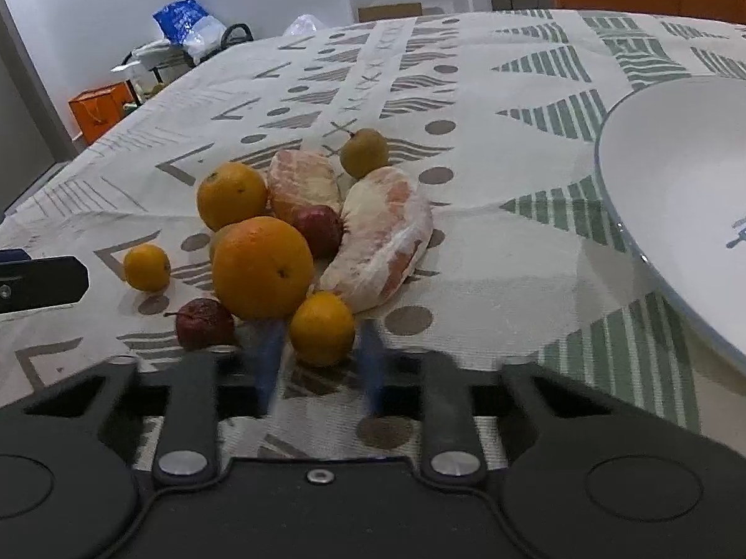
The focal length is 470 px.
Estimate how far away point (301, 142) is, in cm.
29.8
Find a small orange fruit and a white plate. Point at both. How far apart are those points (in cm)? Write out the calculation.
Small orange fruit: pixel (263, 263), depth ≈ 17.8 cm
White plate: pixel (699, 159), depth ≈ 17.7 cm
Gap in the image plane ≈ 22.0 cm
Depth gap = 17.8 − 17.7 = 0.1 cm
Distance = √(gap in the image plane² + depth gap²) = √(22.0² + 0.1²) = 22.0 cm
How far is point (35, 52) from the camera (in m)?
2.262
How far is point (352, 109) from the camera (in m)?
0.313
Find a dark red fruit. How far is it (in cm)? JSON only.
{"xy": [205, 322], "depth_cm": 18.0}
